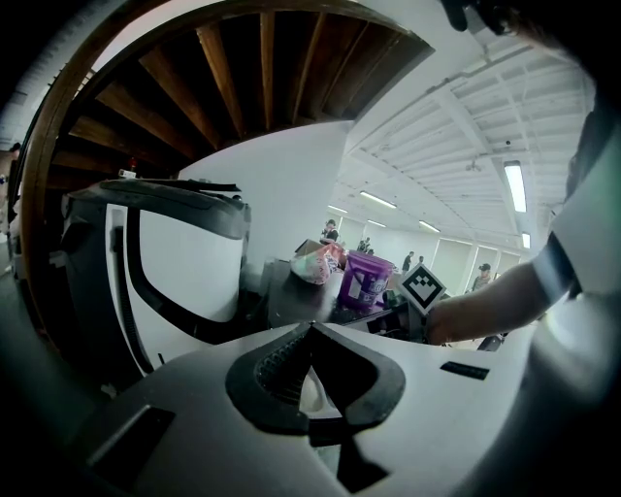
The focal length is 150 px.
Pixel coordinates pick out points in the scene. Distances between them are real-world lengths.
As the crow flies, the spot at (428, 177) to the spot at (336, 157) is 2.01 m.
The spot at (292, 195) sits 1.56 m from the camera.
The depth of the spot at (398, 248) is 5.02 m.
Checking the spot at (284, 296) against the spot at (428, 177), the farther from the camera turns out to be the spot at (428, 177).
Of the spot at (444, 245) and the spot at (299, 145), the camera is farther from the spot at (444, 245).
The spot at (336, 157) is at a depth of 1.58 m.
